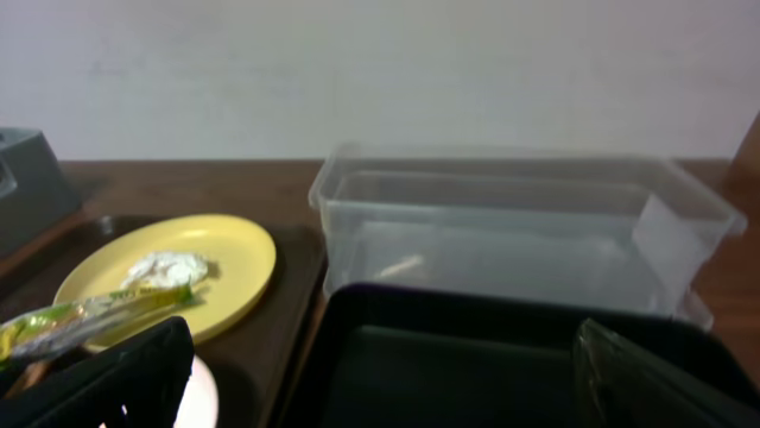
From the fingertips, the nearer of the black tray at pixel (429, 360) and the round yellow plate at pixel (226, 238) is the black tray.
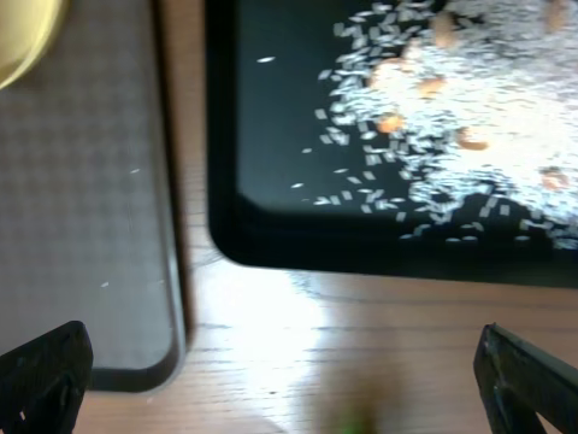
From the fingertips, the nearer of the black tray at pixel (272, 230) and the round yellow plate at pixel (7, 28) is the black tray.
